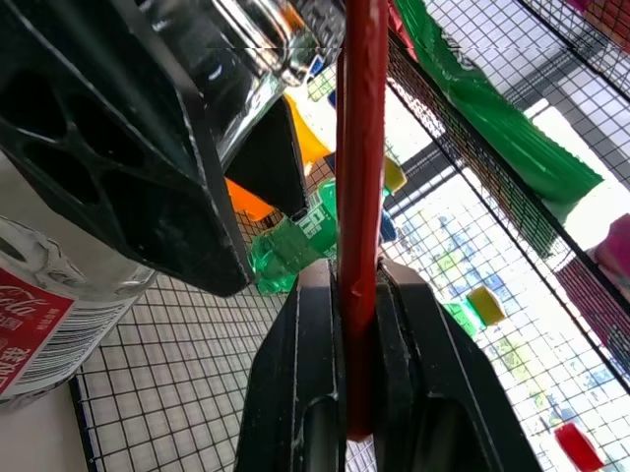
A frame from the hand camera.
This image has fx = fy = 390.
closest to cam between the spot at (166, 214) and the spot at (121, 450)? spot at (166, 214)
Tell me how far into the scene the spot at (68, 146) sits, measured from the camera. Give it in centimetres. 5.5
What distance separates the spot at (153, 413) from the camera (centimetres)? 19.9
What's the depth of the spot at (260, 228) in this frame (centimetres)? 42.3
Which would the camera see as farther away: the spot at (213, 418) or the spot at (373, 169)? spot at (213, 418)
